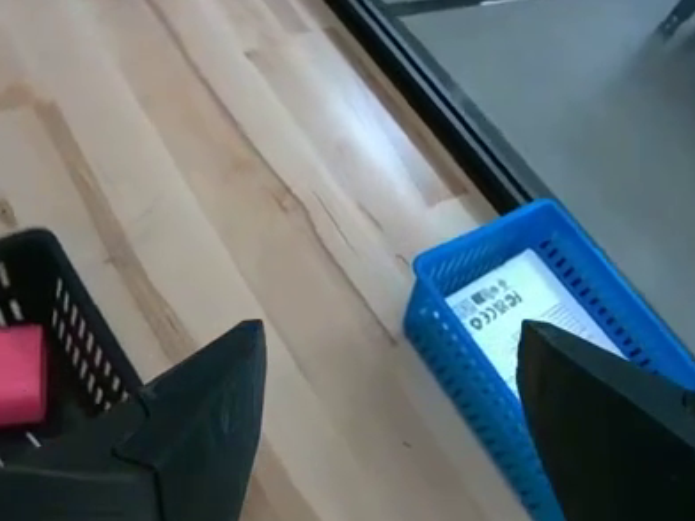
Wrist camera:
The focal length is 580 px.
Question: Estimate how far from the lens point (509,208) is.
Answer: 396 mm

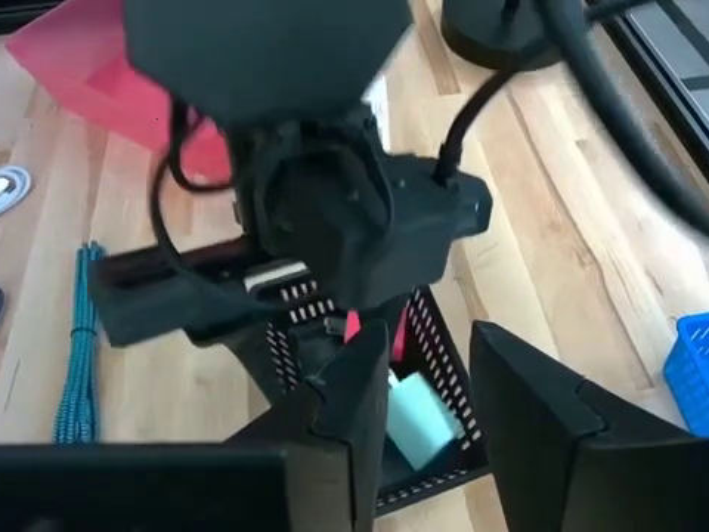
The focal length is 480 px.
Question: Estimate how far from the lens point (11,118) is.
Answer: 515 mm

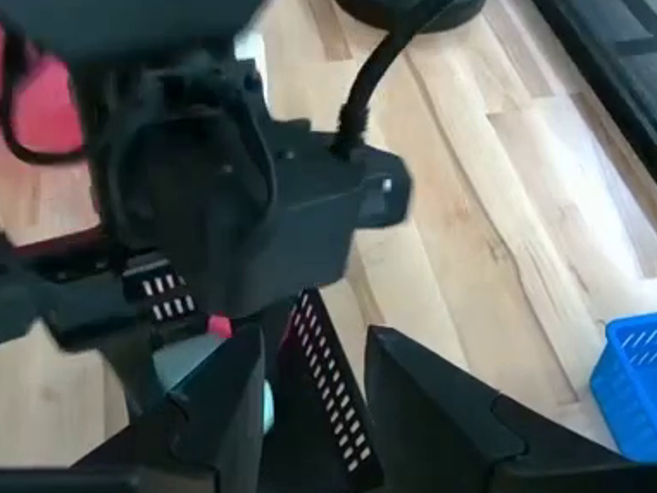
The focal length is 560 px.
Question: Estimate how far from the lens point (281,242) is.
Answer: 150 mm

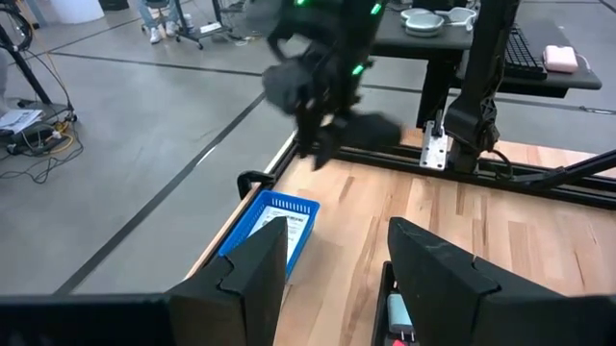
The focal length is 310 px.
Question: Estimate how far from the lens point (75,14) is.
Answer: 4732 mm

